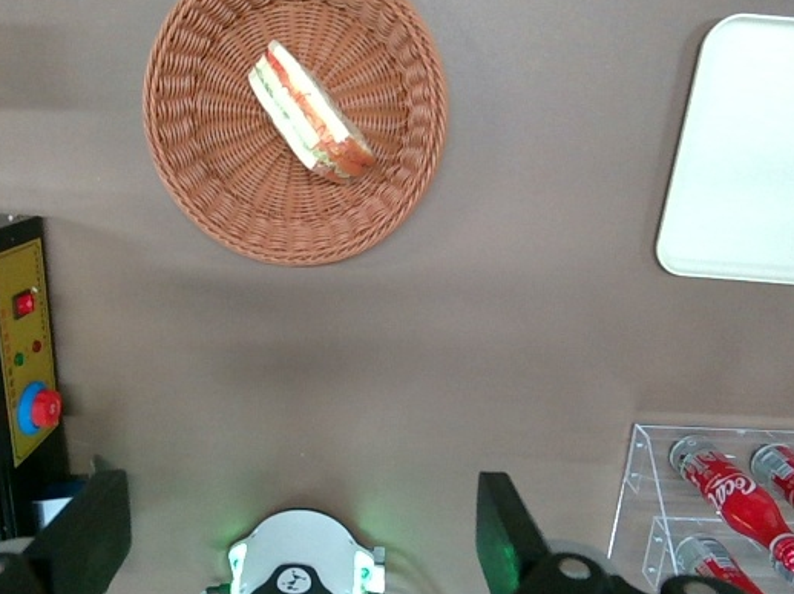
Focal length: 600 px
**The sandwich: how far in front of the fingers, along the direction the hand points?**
about 387 millimetres

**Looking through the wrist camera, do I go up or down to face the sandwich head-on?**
up

